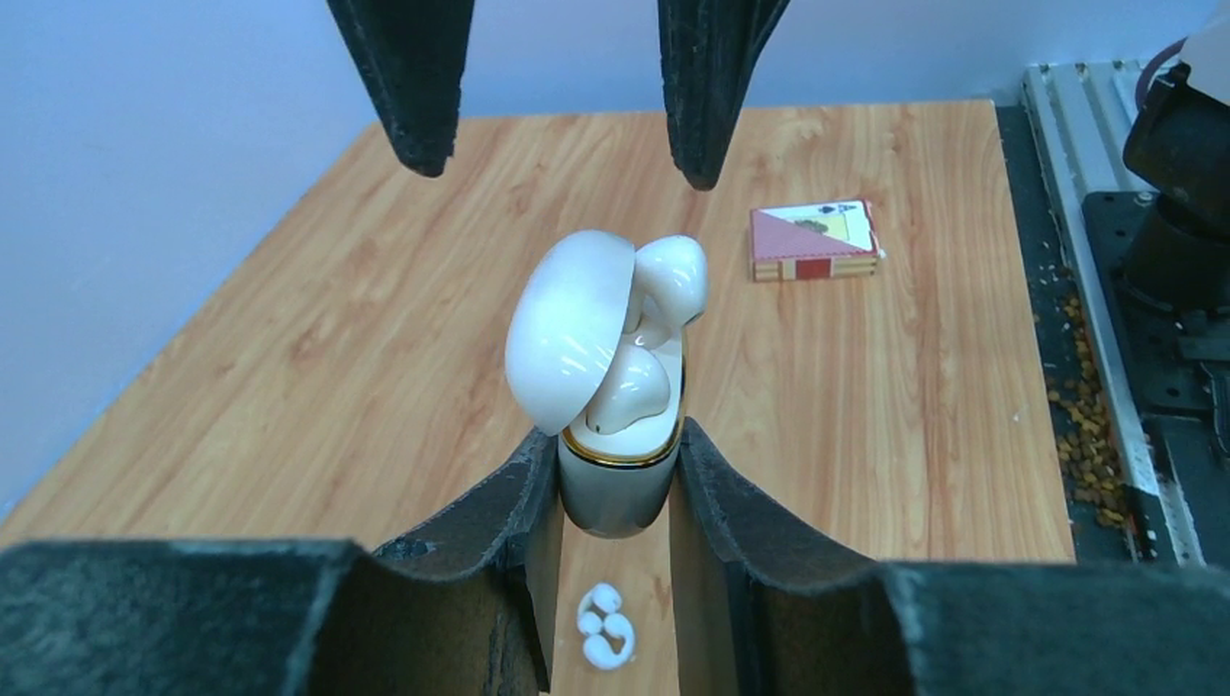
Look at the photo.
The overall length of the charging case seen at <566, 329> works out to 5.0 centimetres.
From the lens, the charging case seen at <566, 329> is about 10.0 centimetres away.
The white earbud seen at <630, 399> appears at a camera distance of 10.5 centimetres.
